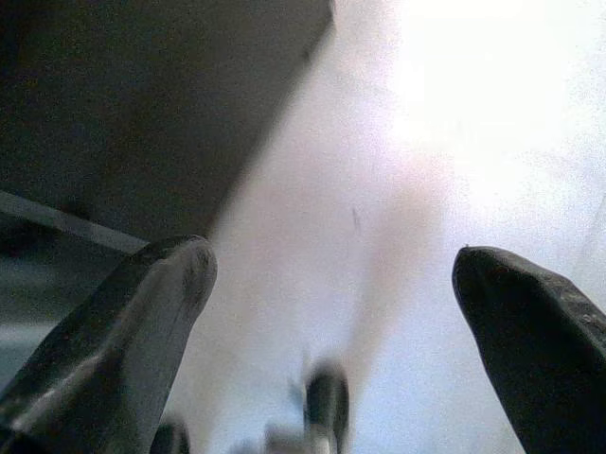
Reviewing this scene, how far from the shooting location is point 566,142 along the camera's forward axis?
0.677 meters

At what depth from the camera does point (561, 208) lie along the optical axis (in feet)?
2.130

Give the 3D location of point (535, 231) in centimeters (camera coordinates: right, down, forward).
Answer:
(39.2, 1.4, 64.5)

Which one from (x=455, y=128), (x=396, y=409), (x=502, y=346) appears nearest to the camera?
(x=502, y=346)

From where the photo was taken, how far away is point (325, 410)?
59.3 centimetres

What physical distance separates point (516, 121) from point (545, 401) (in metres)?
0.751

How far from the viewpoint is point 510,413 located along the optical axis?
0.079 metres

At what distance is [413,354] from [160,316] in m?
0.620

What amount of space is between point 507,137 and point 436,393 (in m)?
0.465

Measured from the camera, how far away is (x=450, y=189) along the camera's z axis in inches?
26.88

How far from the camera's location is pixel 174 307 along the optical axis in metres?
0.081

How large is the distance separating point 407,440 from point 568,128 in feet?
1.988

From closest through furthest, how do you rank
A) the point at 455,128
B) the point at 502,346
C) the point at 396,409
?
the point at 502,346 → the point at 396,409 → the point at 455,128

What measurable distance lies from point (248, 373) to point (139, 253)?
0.633m

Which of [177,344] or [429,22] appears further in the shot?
[429,22]

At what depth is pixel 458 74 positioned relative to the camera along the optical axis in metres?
0.738

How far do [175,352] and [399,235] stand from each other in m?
0.624

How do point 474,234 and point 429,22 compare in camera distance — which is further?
point 429,22

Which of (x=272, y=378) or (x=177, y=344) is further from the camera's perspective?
(x=272, y=378)

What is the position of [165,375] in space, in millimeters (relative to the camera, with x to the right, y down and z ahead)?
(-28, 31, 77)

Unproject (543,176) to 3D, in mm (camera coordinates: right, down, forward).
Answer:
(419, -82, 667)

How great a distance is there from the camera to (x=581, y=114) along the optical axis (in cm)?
68.6

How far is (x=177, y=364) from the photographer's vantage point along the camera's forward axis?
84 millimetres
